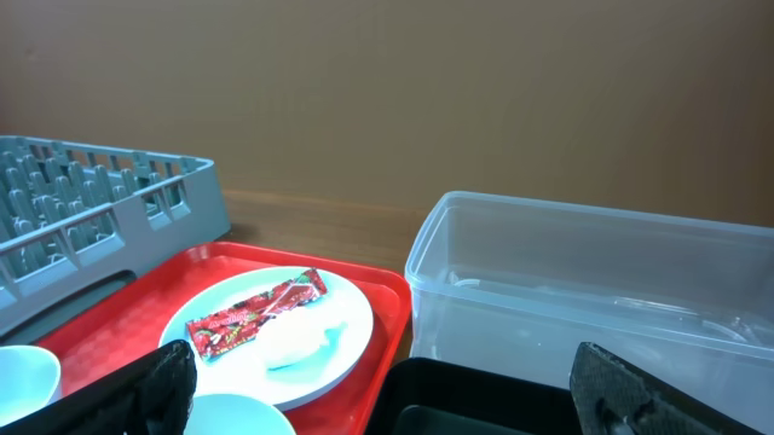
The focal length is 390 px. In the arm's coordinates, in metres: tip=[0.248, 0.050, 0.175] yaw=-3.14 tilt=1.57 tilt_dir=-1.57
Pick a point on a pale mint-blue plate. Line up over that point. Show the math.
Pale mint-blue plate: at (286, 387)
Going straight down, the gripper lands: below the image
Gap right in the image: about -0.077 m
Gap up in the image: about 0.152 m
Image right, in the arm's axes = (cos(yaw), sin(yaw)) = (cos(-3.14), sin(-3.14)) = (-1.000, -0.002)
Image up, in the arm's axes = (-sin(yaw), cos(yaw)) = (0.002, -1.000)
Move = gap right * image right + gap up * image up = -0.077 * (-1.000, -0.002) + 0.152 * (0.002, -1.000) = (0.077, -0.152) m
New position = tip + move = (0.248, 0.050) + (0.077, -0.152) = (0.325, -0.102) m
Length of the move = sqrt(0.077^2 + (-0.152)^2) = 0.170 m
Lined up before the move (within 0.02 m)? 0.170 >= 0.02, so no
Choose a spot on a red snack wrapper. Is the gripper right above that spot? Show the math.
Red snack wrapper: at (224, 330)
Going straight down, the gripper lands: below the image
Gap right in the image: about -0.148 m
Gap up in the image: about 0.212 m
Image right, in the arm's axes = (cos(yaw), sin(yaw)) = (cos(-3.14), sin(-3.14)) = (-1.000, -0.002)
Image up, in the arm's axes = (-sin(yaw), cos(yaw)) = (0.002, -1.000)
Move = gap right * image right + gap up * image up = -0.148 * (-1.000, -0.002) + 0.212 * (0.002, -1.000) = (0.148, -0.212) m
New position = tip + move = (0.248, 0.050) + (0.148, -0.212) = (0.396, -0.162) m
Length of the move = sqrt(0.148^2 + (-0.212)^2) = 0.259 m
Lined up (within 0.02 m)? 0.259 >= 0.02, so no
